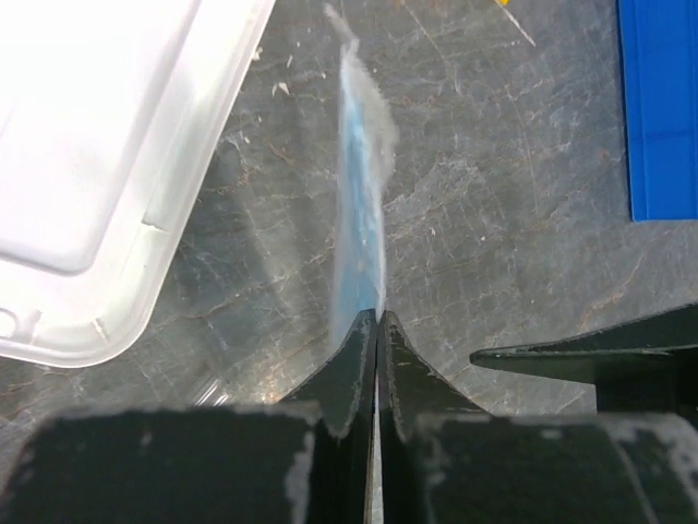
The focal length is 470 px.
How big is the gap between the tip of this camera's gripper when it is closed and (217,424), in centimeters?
11.7

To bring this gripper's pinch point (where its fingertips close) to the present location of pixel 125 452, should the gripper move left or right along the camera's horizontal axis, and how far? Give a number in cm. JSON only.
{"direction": "left", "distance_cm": 2.4}

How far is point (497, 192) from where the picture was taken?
0.39 m

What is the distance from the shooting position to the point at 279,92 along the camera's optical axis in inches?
11.81

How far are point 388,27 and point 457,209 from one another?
0.467 ft

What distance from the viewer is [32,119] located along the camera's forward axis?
240mm

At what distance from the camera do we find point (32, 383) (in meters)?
0.25

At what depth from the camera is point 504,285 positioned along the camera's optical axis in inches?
15.78

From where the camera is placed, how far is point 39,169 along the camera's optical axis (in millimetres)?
243

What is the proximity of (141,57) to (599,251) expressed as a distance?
0.43 meters

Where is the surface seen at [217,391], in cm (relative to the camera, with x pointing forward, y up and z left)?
(29.3, -7.9, 7.9)

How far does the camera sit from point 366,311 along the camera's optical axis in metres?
0.14

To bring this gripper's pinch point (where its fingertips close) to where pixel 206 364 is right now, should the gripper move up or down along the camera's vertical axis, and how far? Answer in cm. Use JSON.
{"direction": "down", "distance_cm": 4.2}

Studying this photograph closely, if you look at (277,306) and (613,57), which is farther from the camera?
(613,57)

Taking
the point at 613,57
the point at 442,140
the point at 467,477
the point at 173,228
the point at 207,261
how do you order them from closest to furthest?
the point at 467,477 → the point at 173,228 → the point at 207,261 → the point at 442,140 → the point at 613,57

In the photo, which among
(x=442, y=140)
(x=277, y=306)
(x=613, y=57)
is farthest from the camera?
(x=613, y=57)

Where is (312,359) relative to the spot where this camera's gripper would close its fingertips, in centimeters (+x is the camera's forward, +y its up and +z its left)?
(17.2, -4.7, 3.3)

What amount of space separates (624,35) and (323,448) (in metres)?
0.55

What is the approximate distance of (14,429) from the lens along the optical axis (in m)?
0.25

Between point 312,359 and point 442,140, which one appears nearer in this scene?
point 312,359

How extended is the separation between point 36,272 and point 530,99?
38.2 centimetres

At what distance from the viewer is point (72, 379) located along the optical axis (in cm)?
25.8

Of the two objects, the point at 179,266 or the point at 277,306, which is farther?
the point at 277,306

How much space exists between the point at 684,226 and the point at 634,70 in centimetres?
21.3

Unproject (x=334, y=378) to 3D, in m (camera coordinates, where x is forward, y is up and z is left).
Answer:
(0.092, -0.022, 0.003)

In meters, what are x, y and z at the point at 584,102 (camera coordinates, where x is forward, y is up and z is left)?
(0.437, 0.154, -0.227)

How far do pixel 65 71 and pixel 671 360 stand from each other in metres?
0.32
